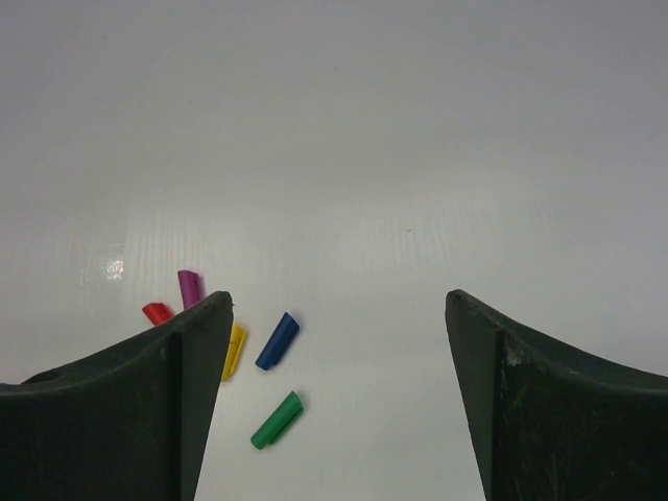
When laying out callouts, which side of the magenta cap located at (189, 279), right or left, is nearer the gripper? right
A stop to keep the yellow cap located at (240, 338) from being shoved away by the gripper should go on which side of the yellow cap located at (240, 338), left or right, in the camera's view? left
